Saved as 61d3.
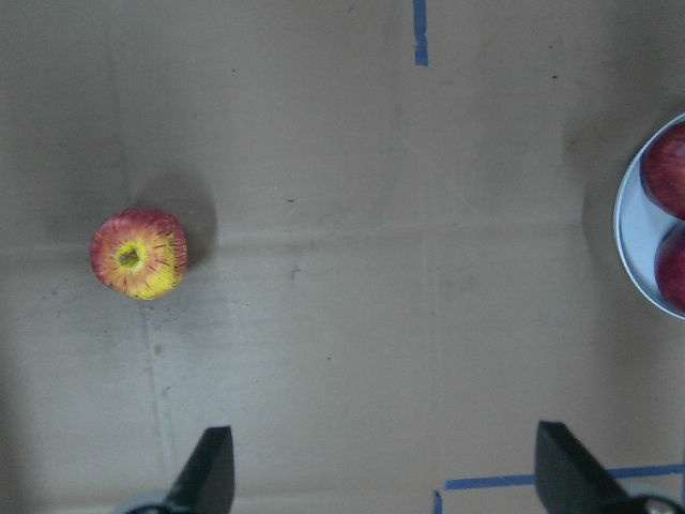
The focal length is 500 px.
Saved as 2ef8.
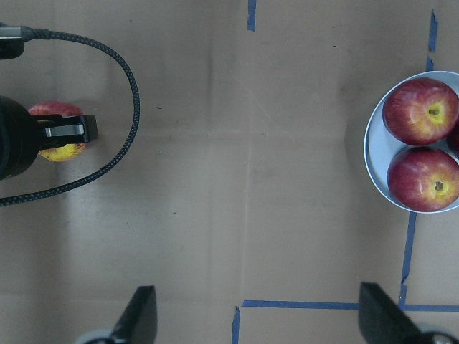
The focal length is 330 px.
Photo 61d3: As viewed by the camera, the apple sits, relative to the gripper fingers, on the left.
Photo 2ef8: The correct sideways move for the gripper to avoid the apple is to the left.
